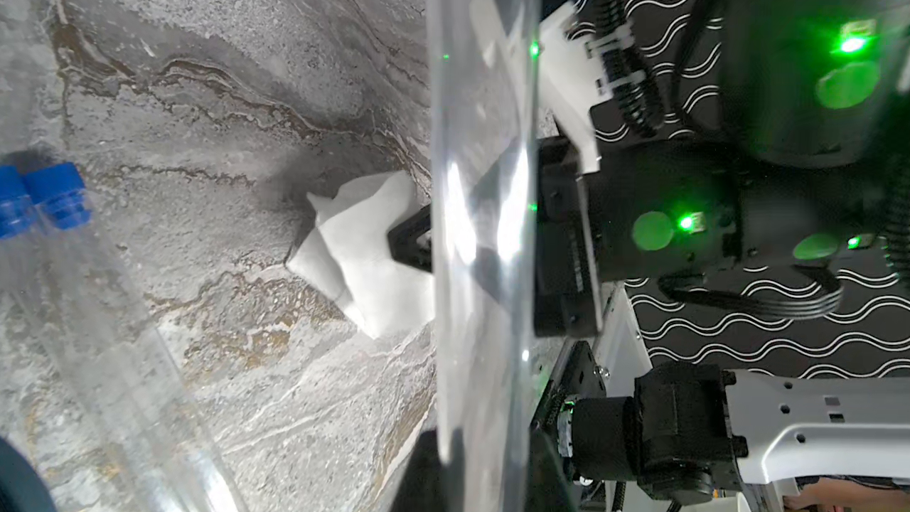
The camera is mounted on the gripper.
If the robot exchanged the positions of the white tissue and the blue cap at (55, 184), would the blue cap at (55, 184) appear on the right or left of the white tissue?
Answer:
Right.
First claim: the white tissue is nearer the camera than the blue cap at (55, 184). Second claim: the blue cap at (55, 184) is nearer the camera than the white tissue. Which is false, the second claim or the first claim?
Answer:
The first claim.
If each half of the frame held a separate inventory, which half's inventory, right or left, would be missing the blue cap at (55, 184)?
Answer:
Right.
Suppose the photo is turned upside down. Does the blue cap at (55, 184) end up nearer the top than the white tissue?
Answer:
No.
